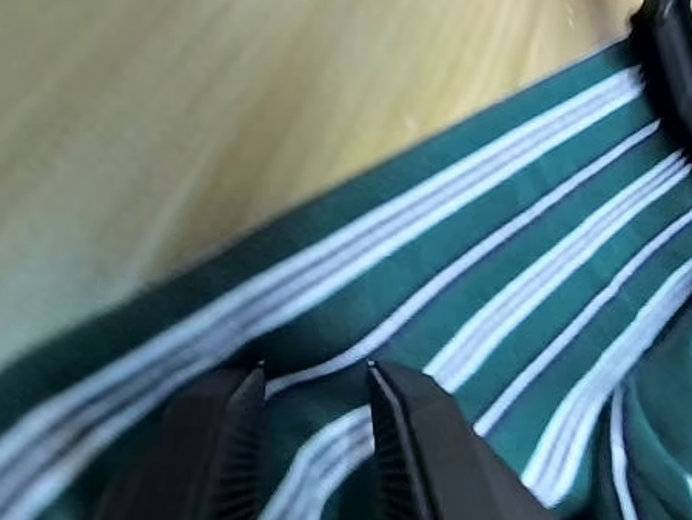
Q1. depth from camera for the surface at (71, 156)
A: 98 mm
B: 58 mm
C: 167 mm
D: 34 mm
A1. A: 98 mm

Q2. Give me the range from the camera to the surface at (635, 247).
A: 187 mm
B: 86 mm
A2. A: 187 mm

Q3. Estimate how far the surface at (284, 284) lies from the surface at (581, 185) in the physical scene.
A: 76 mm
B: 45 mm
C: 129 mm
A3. C: 129 mm

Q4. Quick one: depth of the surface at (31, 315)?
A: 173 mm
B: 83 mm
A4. B: 83 mm

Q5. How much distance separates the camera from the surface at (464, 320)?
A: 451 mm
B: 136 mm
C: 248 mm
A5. B: 136 mm

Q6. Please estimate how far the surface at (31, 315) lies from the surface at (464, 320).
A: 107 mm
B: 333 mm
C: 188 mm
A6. A: 107 mm

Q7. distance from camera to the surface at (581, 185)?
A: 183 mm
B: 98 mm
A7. A: 183 mm

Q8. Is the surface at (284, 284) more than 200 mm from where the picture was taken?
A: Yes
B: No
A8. B: No

